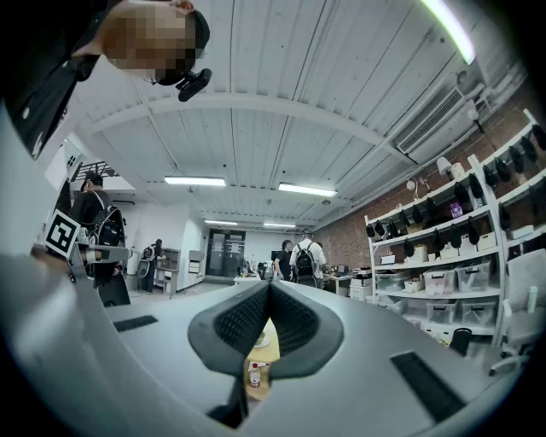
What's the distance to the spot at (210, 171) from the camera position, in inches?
About 100.0 in.

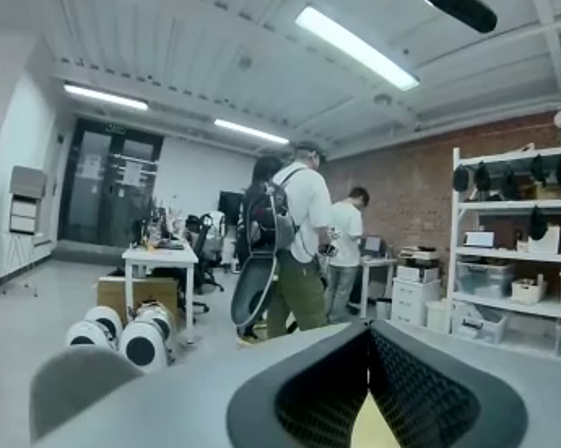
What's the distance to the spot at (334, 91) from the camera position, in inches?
About 115.6 in.

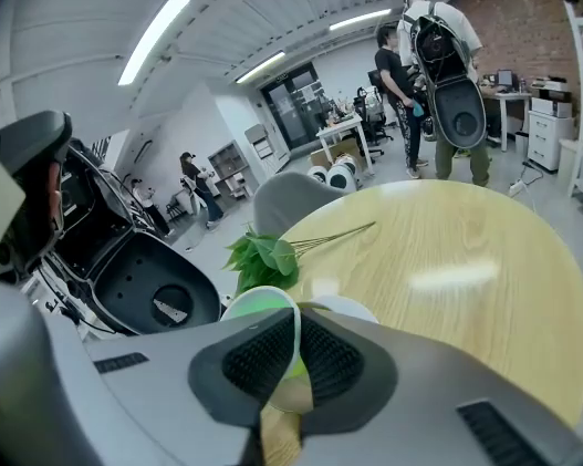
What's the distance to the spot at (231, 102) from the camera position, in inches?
About 128.1 in.

